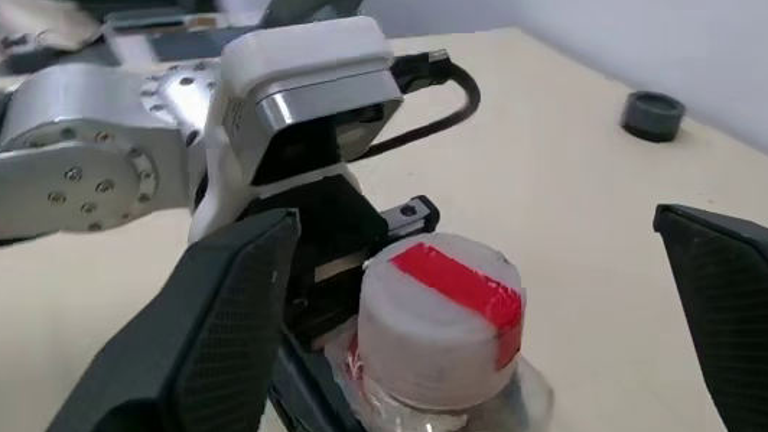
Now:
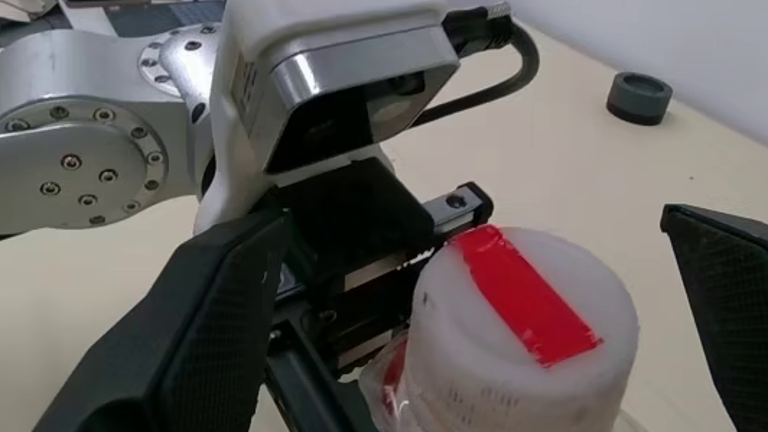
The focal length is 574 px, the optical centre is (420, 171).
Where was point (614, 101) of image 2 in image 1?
[626, 119]
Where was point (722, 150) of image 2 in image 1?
[736, 167]
